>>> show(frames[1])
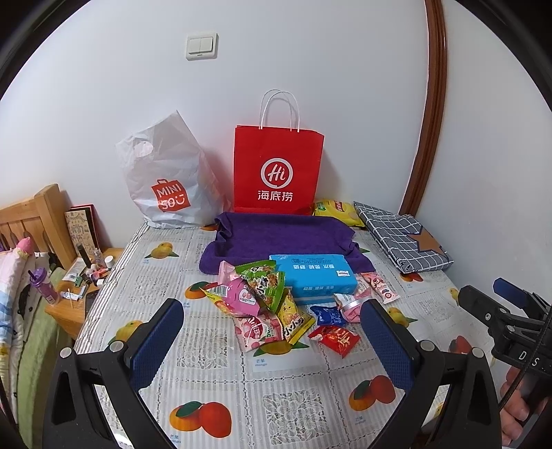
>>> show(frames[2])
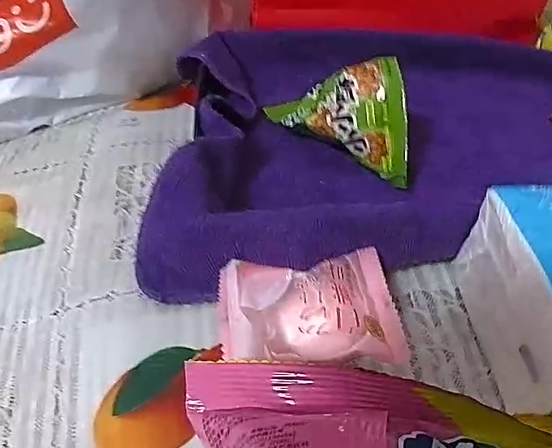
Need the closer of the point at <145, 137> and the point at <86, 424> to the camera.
The point at <86, 424>
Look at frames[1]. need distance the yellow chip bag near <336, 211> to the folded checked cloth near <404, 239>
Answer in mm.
244mm
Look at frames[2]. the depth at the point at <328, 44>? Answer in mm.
355mm
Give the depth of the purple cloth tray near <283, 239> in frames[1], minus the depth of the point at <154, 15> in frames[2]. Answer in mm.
244mm
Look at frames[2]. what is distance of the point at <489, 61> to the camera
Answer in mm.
362mm
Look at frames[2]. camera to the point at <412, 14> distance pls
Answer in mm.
350mm
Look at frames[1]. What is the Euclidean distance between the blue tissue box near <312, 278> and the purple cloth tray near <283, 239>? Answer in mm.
214mm
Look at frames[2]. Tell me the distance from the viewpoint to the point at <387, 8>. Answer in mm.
347mm
